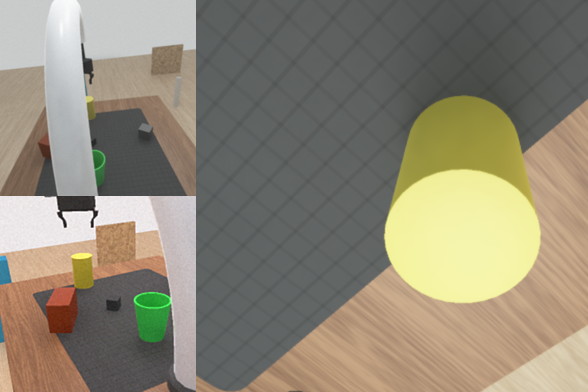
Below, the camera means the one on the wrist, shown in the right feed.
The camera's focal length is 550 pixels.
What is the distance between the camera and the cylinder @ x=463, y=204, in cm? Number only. 19.6
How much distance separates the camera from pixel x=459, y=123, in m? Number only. 0.234
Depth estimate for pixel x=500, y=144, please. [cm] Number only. 22.2
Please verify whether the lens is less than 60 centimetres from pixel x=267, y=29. yes
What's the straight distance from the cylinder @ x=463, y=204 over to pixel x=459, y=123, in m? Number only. 0.051
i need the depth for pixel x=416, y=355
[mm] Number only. 351
